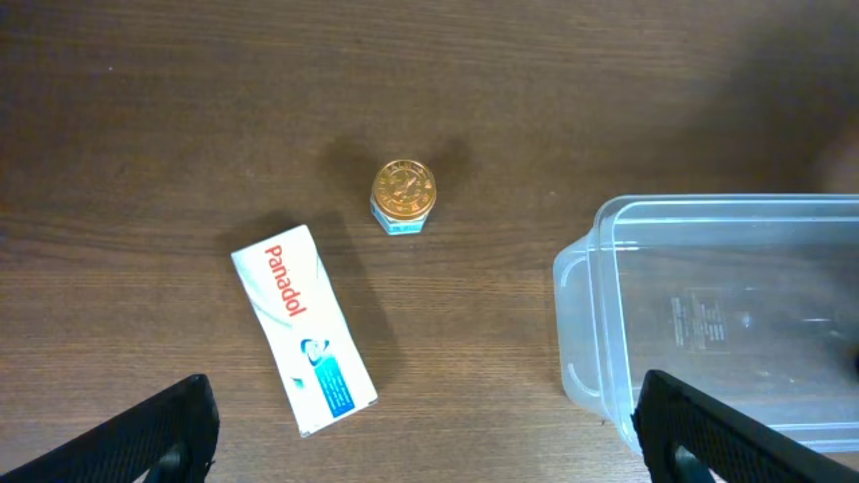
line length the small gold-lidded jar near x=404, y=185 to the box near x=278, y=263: 93 millimetres
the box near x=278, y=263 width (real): 46 millimetres
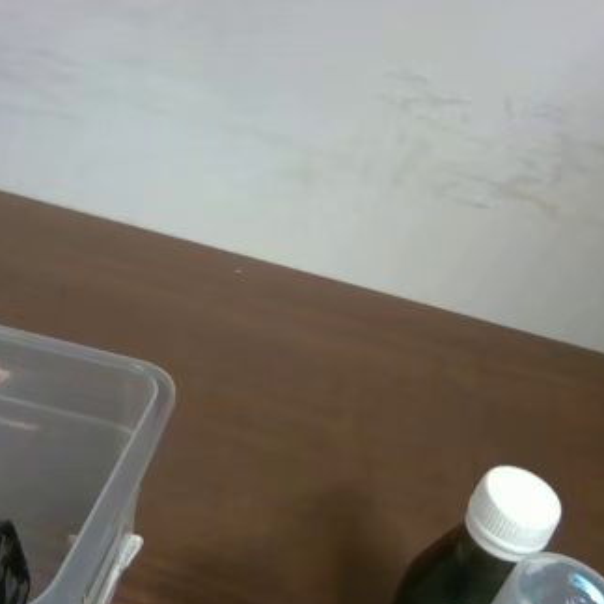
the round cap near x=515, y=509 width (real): 30 millimetres
